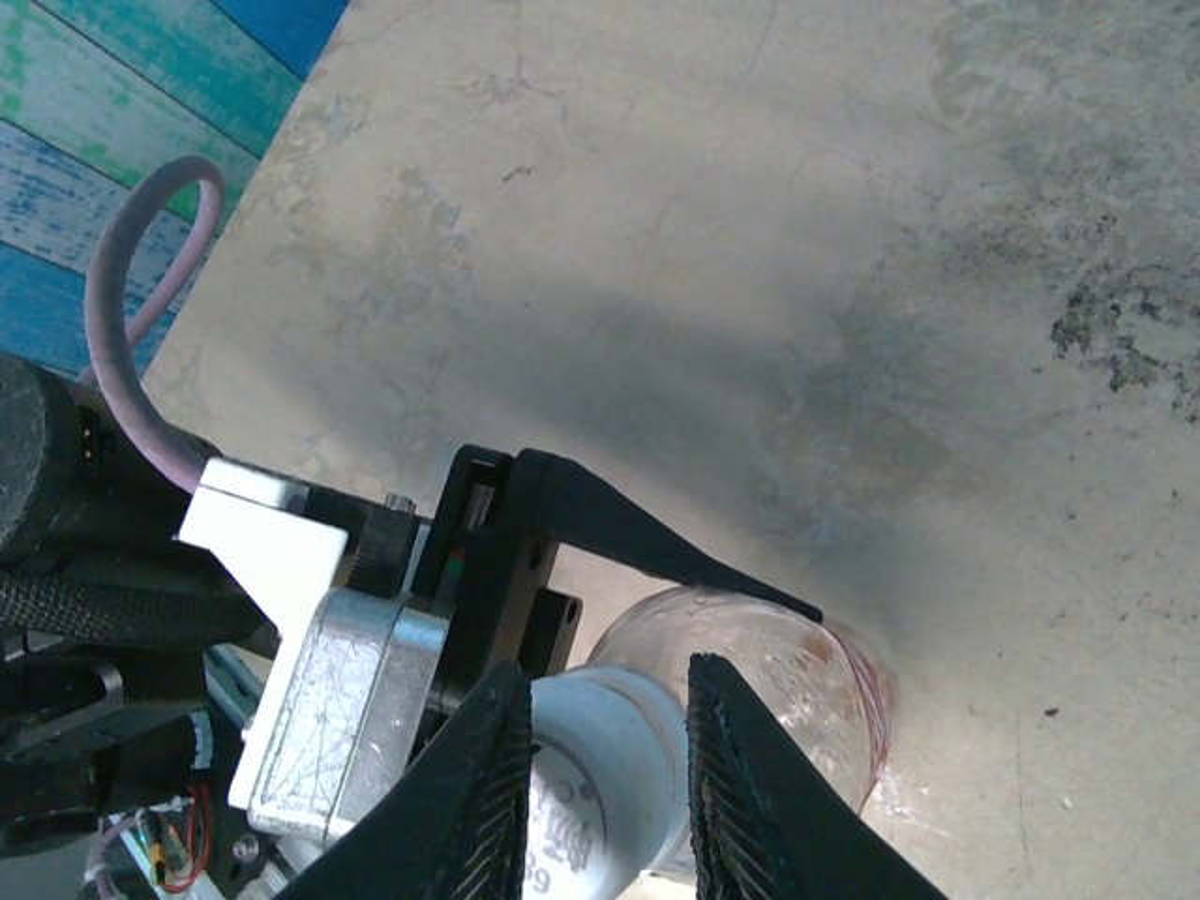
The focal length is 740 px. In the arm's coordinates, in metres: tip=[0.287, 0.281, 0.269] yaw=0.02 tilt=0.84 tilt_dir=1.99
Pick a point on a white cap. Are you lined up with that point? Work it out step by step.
White cap: at (610, 764)
Spot straight below the gripper: (669, 688)
Offset right in the picture ~ -0.004 m
Offset up in the picture ~ -0.009 m
Picture right, in the arm's axes = (cos(yaw), sin(yaw)) = (cos(0.02), sin(0.02)) = (1.000, 0.020)
Picture up, in the arm's axes = (-sin(yaw), cos(yaw)) = (-0.020, 1.000)
Move = offset right * picture right + offset up * picture up = -0.004 * (1.000, 0.020) + (-0.009) * (-0.020, 1.000) = (-0.004, -0.009) m
Goal = tip + move = (0.287, 0.281) + (-0.004, -0.009) = (0.283, 0.272) m
Distance to move = sqrt((-0.004)**2 + (-0.009)**2) = 0.010 m
Lined up (within 0.02 m)? 0.010 < 0.02, so yes
